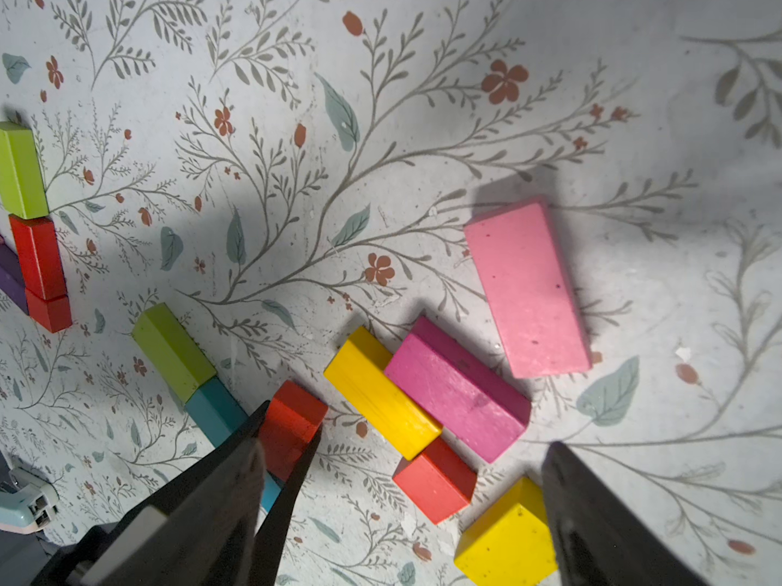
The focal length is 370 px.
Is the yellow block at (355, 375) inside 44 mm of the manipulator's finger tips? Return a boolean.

false

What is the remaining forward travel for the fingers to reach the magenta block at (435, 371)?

5.8 cm

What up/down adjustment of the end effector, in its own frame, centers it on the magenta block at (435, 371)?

down: 2.6 cm

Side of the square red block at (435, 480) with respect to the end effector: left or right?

right

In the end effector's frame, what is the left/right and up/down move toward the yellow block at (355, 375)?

left: 2.6 cm; down: 4.2 cm

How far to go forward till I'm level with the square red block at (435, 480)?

5.0 cm

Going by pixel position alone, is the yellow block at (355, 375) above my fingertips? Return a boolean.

true

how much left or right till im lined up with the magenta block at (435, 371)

right: 1.1 cm

